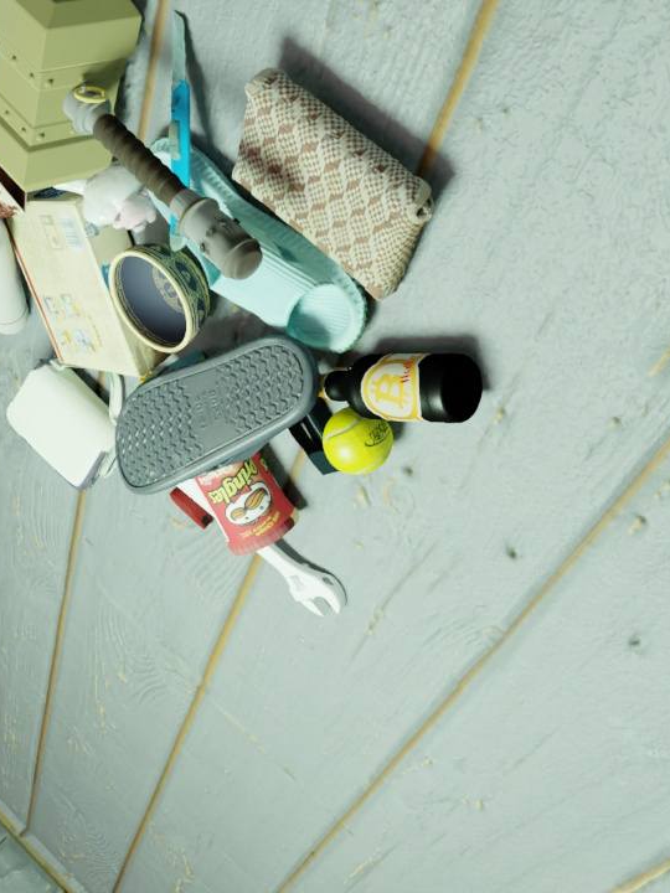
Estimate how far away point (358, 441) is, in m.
1.042
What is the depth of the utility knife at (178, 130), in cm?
101.0
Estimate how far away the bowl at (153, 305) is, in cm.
115.2
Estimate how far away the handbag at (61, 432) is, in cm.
141.2
